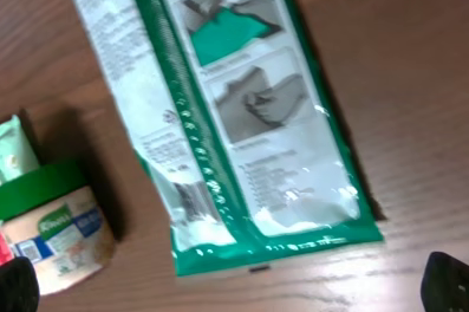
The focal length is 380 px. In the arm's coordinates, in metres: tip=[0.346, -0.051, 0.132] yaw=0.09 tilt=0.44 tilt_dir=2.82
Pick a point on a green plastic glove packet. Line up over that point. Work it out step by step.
Green plastic glove packet: pixel (188, 12)
Going straight down, the gripper lands at: (319, 157)
Gap right in the picture ≈ -0.077 m
Gap up in the picture ≈ 0.077 m
Picture right, in the arm's axes = (cos(yaw), sin(yaw)) = (cos(0.09), sin(0.09)) = (0.996, 0.090)
Picture up, in the arm's axes = (-sin(yaw), cos(yaw)) = (-0.090, 0.996)
Move = gap right × picture right + gap up × picture up = -0.077 × (0.996, 0.090) + 0.077 × (-0.090, 0.996) = (-0.084, 0.070) m
Goal = tip + move = (0.346, -0.051) + (-0.084, 0.070) = (0.262, 0.019) m
Length of the move = √((-0.084)² + 0.070²) = 0.109 m
Lined up already (within 0.02 m)? 0.109 ≥ 0.02, so no
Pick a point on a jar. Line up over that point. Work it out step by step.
Jar: pixel (44, 205)
Going straight down, the gripper lands at: (319, 157)
Gap right in the picture ≈ -0.173 m
Gap up in the picture ≈ -0.045 m
Picture right, in the arm's axes = (cos(yaw), sin(yaw)) = (cos(0.09), sin(0.09)) = (0.996, 0.090)
Picture up, in the arm's axes = (-sin(yaw), cos(yaw)) = (-0.090, 0.996)
Move = gap right × picture right + gap up × picture up = -0.173 × (0.996, 0.090) + (-0.045) × (-0.090, 0.996) = (-0.168, -0.060) m
Goal = tip + move = (0.346, -0.051) + (-0.168, -0.060) = (0.178, -0.111) m
Length of the move = √((-0.168)² + (-0.060)²) = 0.178 m
Lined up already (within 0.02 m)? 0.178 ≥ 0.02, so no
